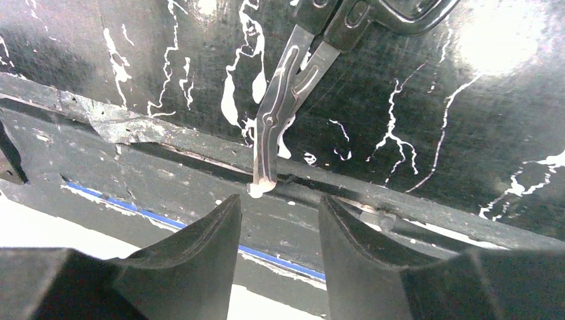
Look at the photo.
- Distance from the jaw tips to the scissors located at x=293, y=85 along the approach axis? Tell me briefly.
- About 2.5 centimetres along the axis.
- Quick one: lateral offset from the jaws to the scissors located at x=293, y=85? Tell me briefly.
- About 0.7 centimetres to the right, I think.
